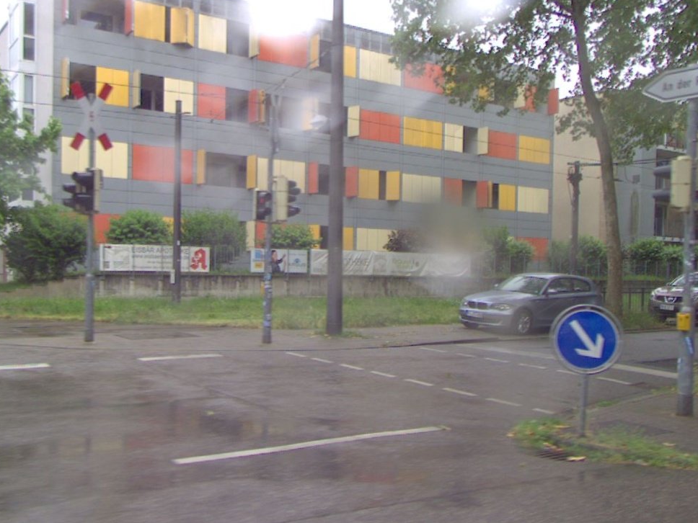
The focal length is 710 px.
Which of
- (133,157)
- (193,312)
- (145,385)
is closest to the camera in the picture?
(145,385)

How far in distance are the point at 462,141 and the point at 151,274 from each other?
22787 millimetres

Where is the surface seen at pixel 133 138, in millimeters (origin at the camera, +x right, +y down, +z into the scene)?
(-8657, -4763, 27732)

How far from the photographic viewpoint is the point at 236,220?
27086mm

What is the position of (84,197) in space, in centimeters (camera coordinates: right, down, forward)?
(-504, -118, 1303)

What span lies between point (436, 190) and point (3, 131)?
916 inches

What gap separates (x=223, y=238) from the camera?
26.6 meters

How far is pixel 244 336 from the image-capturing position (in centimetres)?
1392

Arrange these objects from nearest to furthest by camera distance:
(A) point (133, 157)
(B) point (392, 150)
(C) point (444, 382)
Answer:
(C) point (444, 382)
(A) point (133, 157)
(B) point (392, 150)

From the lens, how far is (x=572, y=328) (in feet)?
25.3

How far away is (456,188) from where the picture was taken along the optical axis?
39191 mm

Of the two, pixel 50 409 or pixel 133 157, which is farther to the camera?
pixel 133 157

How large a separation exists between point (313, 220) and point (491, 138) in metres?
13.2

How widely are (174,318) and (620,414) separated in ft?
39.2

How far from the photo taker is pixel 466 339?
789 centimetres

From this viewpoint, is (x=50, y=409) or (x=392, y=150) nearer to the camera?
(x=50, y=409)

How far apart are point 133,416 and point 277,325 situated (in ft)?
46.6

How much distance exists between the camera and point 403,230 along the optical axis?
3231cm

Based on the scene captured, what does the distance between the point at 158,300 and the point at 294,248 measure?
6.73 metres

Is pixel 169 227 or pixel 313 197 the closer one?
pixel 169 227

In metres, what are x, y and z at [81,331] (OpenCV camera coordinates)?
(-5.10, 1.28, 12.94)

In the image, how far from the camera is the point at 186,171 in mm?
29203

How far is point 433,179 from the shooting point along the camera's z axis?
3802 cm
